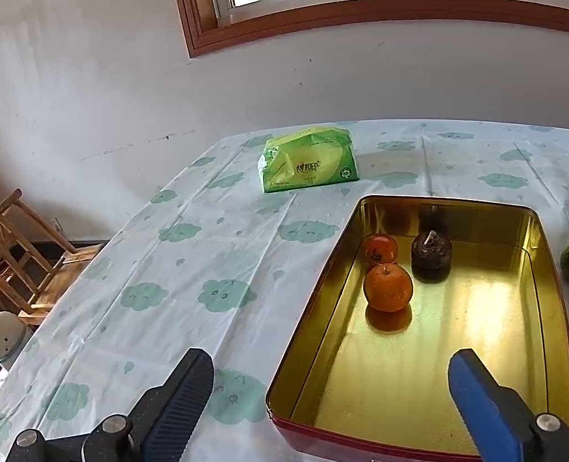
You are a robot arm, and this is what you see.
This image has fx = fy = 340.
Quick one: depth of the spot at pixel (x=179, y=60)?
About 978 millimeters from the camera.
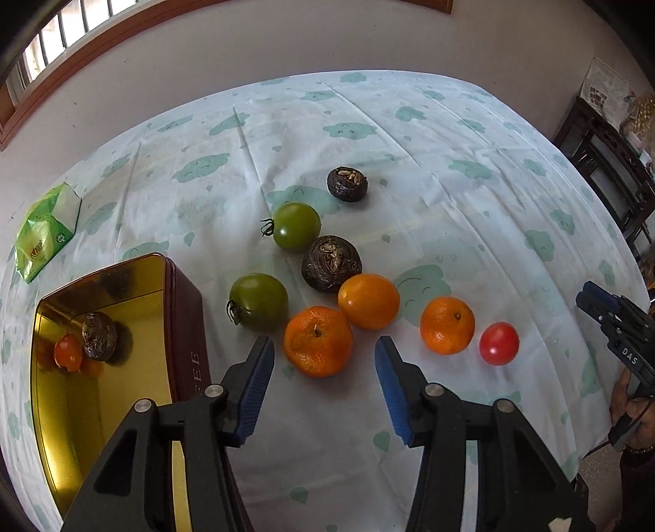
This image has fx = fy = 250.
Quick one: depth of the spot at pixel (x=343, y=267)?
About 162 millimeters from the camera.
